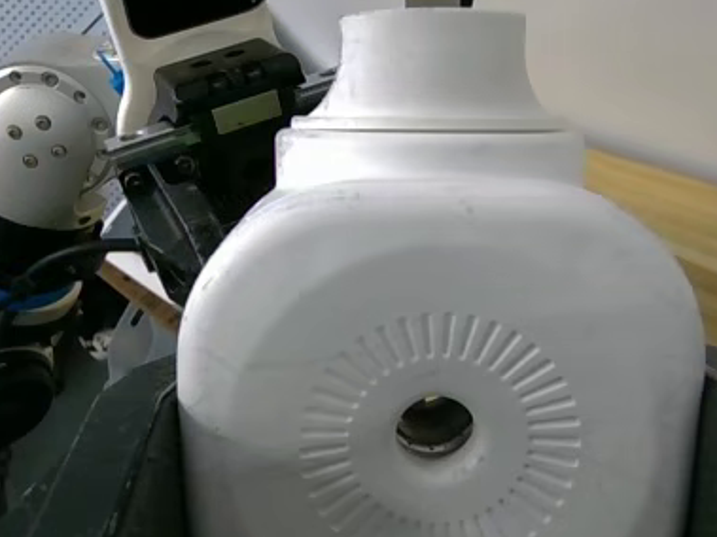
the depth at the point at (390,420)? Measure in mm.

I'd estimate 78 mm.

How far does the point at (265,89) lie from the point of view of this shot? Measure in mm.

The point at (265,89) sits about 195 mm away.

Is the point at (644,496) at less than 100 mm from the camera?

yes

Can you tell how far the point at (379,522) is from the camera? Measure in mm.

79 mm, roughly.

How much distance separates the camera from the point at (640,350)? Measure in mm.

76 mm or so.

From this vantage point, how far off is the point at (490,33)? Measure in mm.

Roughly 82 mm from the viewpoint.

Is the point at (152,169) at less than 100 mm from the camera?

no

